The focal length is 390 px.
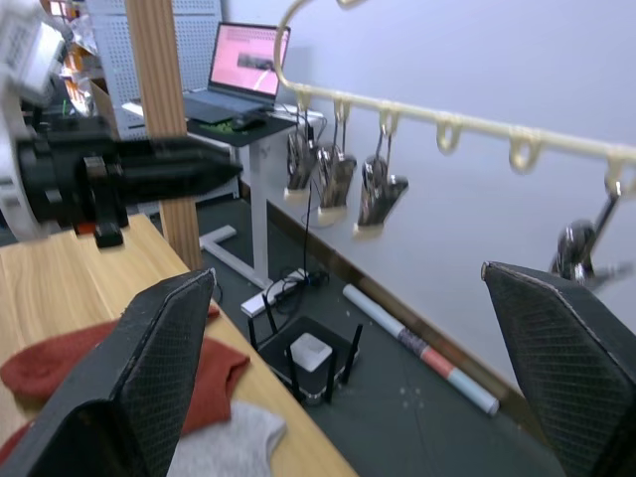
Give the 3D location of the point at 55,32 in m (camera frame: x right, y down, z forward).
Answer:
(-0.115, -0.090, 0.169)

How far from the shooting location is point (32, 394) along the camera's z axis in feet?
1.019

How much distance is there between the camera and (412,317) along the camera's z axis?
119.7cm

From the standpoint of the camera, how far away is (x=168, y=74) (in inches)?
17.35

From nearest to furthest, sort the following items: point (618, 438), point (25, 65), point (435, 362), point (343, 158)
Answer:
point (618, 438) → point (25, 65) → point (343, 158) → point (435, 362)

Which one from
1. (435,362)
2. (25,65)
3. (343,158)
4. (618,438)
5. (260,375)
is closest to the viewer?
(618,438)

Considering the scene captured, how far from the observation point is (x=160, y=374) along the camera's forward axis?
7.1cm

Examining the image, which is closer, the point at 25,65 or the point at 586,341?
the point at 586,341

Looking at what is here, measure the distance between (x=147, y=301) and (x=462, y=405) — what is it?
111.5 centimetres

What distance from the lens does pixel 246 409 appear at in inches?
12.48

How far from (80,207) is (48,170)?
0.86 inches

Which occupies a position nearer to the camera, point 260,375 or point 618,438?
point 618,438

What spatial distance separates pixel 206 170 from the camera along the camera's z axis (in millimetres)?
220

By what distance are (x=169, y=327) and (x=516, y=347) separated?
0.077 metres

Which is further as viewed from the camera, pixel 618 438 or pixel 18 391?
pixel 18 391

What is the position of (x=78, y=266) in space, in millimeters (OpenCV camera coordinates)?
(-293, 37, 473)

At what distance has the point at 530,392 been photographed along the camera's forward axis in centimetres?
8.3

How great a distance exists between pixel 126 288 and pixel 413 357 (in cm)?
89.8

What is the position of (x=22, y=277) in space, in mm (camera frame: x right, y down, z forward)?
(-344, 48, 450)

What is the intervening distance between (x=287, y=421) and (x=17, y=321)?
0.969 ft

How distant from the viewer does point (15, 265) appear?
46.7cm

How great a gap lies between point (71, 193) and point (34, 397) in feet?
0.742

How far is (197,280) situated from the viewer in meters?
0.093
